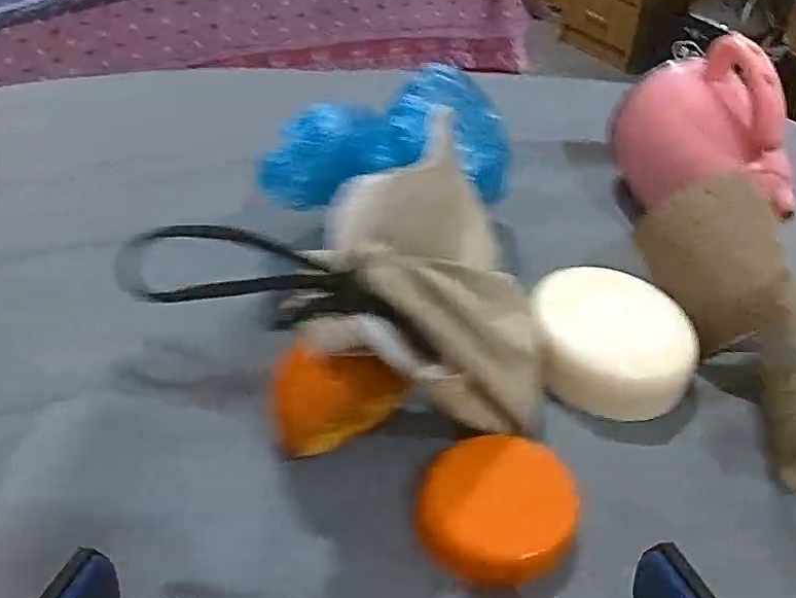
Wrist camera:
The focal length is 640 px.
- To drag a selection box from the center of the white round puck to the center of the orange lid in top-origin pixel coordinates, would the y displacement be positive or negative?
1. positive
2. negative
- 1
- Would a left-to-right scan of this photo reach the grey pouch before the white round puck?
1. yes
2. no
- 1
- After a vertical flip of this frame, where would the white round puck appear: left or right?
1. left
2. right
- 2
